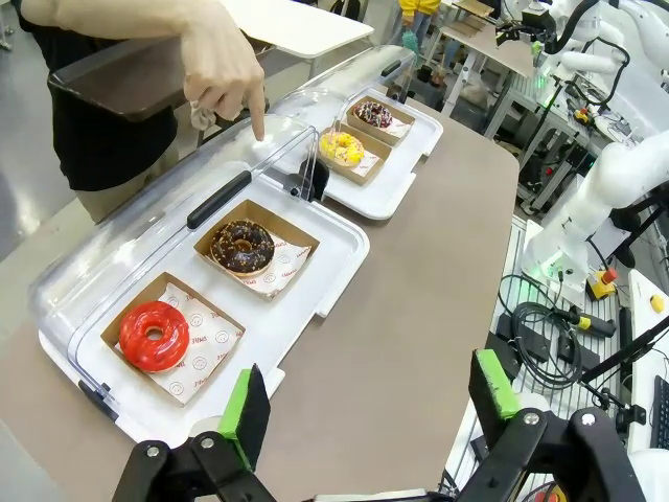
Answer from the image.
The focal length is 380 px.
[INFO] the surface at x=167, y=470 depth value: 3 inches
[INFO] the surface at x=489, y=236/the surface at x=394, y=307 closer to camera: The surface at x=394, y=307
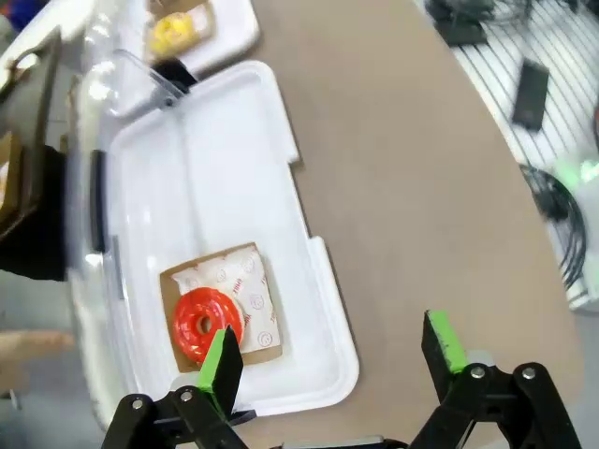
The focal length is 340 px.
[INFO] the surface at x=577, y=226 depth value: 15 inches
[INFO] the surface at x=551, y=31/the surface at x=213, y=253 closer to camera: The surface at x=213, y=253
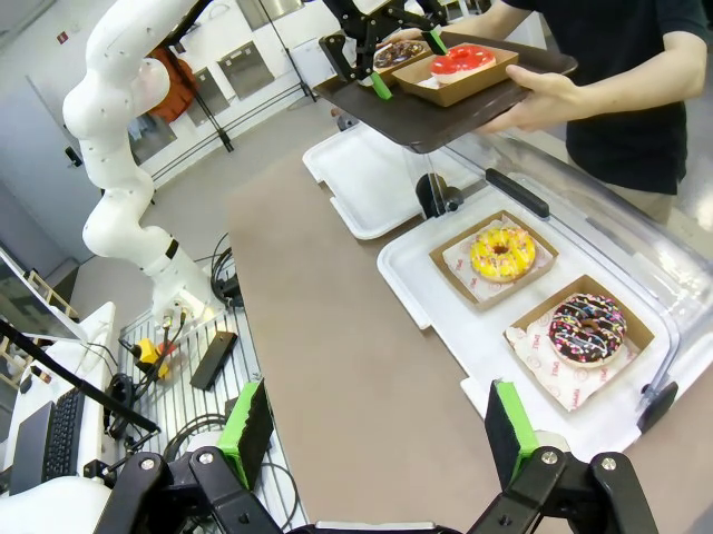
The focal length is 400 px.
[INFO] the surface at x=31, y=382 depth value: 41 inches
[INFO] the surface at x=358, y=19/the surface at x=541, y=302 closer to camera: The surface at x=358, y=19
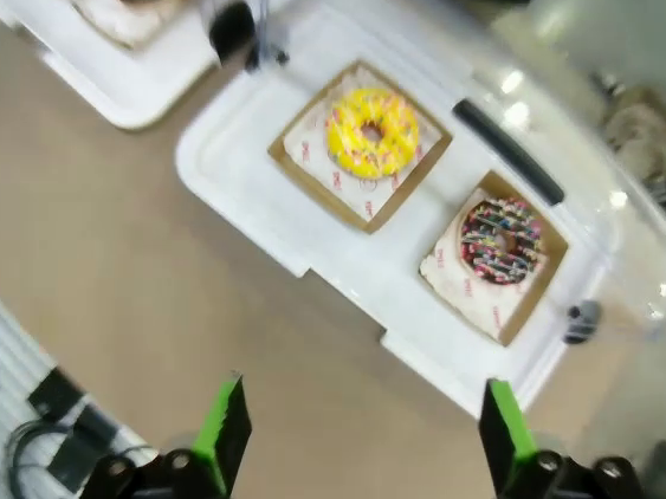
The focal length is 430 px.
[INFO] the surface at x=482, y=128 depth value: 10 inches
[INFO] the surface at x=340, y=205/the surface at x=554, y=187 closer to camera: The surface at x=554, y=187
